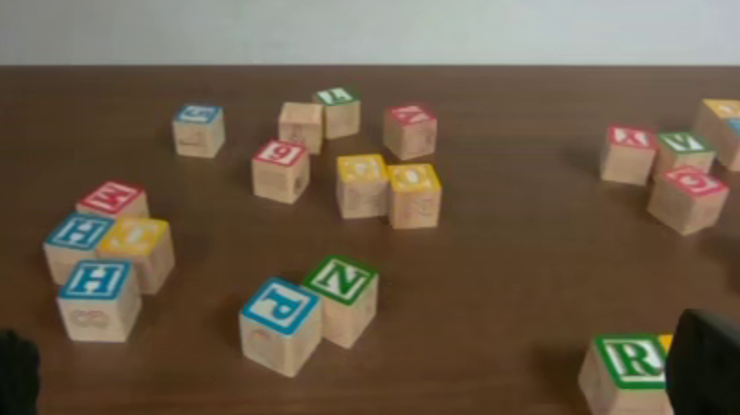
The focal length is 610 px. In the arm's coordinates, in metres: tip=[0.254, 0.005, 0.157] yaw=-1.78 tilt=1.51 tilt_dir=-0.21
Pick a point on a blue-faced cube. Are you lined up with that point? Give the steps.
Blue-faced cube: at (99, 300)
Going straight down, the gripper lands: below the image
Offset right in the image ≈ -0.113 m
Offset up in the image ≈ 0.151 m
Image right, in the arm's axes = (cos(yaw), sin(yaw)) = (cos(-1.78), sin(-1.78)) = (-0.208, -0.978)
Image up, in the arm's axes = (-sin(yaw), cos(yaw)) = (0.978, -0.208)
Move = offset right * image right + offset up * image up = -0.113 * (-0.208, -0.978) + 0.151 * (0.978, -0.208) = (0.171, 0.079) m
New position = tip + move = (0.254, 0.005) + (0.171, 0.079) = (0.425, 0.084) m
Length of the move = sqrt(0.171^2 + 0.079^2) = 0.188 m
Lined up (within 0.02 m)? 0.188 >= 0.02, so no
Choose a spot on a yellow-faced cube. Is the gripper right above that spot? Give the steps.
Yellow-faced cube: at (363, 183)
Going straight down, the gripper lands: below the image
Offset right in the image ≈ 0.021 m
Offset up in the image ≈ 0.259 m
Image right, in the arm's axes = (cos(yaw), sin(yaw)) = (cos(-1.78), sin(-1.78)) = (-0.208, -0.978)
Image up, in the arm's axes = (-sin(yaw), cos(yaw)) = (0.978, -0.208)
Move = offset right * image right + offset up * image up = 0.021 * (-0.208, -0.978) + 0.259 * (0.978, -0.208) = (0.249, -0.074) m
New position = tip + move = (0.254, 0.005) + (0.249, -0.074) = (0.503, -0.069) m
Length of the move = sqrt(0.249^2 + (-0.074)^2) = 0.260 m
Lined up (within 0.02 m)? 0.260 >= 0.02, so no
